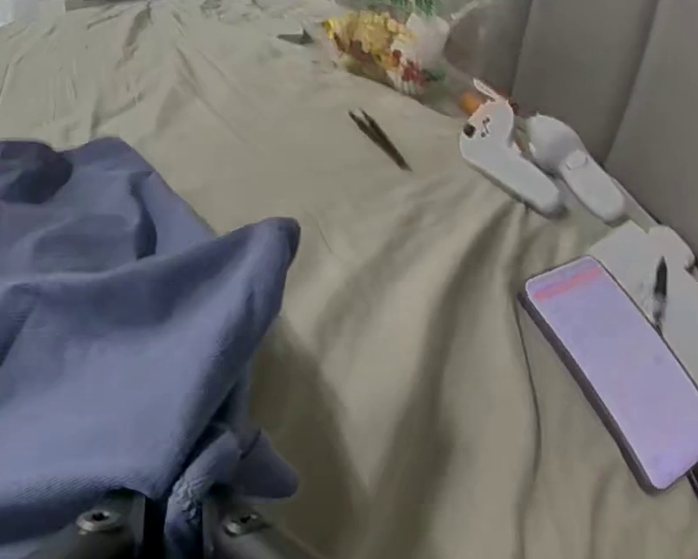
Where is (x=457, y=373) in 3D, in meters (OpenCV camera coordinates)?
(0.062, 0.050, 0.271)

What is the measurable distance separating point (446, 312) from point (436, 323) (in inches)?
0.53

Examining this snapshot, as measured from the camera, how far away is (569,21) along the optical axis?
0.485m

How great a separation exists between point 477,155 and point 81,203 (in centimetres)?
35.2

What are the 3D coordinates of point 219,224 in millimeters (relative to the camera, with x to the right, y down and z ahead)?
(-87, -38, 325)

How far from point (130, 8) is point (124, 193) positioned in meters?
0.745

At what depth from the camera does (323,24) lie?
28.07 inches

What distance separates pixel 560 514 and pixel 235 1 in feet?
3.177

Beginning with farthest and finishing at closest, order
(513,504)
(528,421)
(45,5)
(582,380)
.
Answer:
(45,5)
(582,380)
(528,421)
(513,504)

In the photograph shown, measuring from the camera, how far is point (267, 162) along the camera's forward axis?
39.7cm

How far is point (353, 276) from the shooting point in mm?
311

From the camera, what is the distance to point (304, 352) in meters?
0.258

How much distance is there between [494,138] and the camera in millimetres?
448

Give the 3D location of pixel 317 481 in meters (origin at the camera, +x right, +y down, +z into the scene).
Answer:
(-0.010, 0.088, 0.206)

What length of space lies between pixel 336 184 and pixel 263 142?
0.086 meters

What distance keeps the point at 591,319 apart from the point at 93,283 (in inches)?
11.91

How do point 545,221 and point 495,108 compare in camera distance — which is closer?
point 545,221

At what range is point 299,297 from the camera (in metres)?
0.287

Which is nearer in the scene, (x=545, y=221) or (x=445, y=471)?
(x=445, y=471)

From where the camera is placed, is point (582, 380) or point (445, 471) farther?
point (582, 380)

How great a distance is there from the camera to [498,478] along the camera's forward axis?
8.95 inches

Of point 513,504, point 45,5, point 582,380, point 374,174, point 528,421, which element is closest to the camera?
point 513,504

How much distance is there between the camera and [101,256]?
0.232 m
